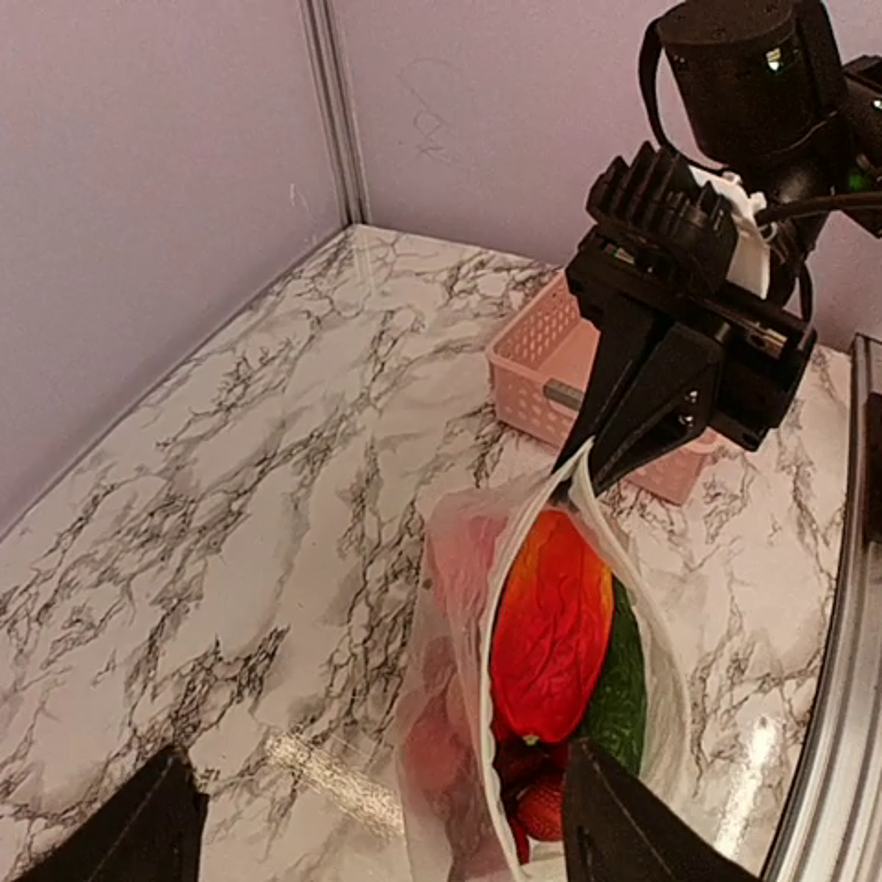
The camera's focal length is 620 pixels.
- What lateral correction lines the TCP up with the cucumber?
- right by 9.7 centimeters
- Distance from the jaw tips to the cucumber along the approach axis?
- 9.7 centimeters
